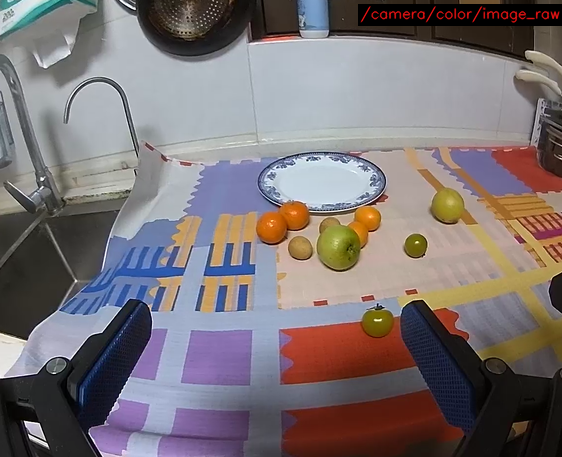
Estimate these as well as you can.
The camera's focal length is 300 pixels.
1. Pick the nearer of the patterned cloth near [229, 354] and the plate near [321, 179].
the patterned cloth
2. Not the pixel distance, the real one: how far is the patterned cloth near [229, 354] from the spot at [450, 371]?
22.3 centimetres
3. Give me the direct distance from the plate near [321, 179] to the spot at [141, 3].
47.4 centimetres
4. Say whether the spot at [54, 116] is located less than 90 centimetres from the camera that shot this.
yes
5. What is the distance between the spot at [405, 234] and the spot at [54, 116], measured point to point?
76.7 centimetres
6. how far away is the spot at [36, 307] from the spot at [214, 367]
33.6 centimetres
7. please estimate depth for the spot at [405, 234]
38.5 centimetres
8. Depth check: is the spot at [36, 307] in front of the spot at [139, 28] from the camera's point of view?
yes
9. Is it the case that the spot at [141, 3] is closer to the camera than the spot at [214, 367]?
no
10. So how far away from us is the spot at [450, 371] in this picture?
7.0 centimetres
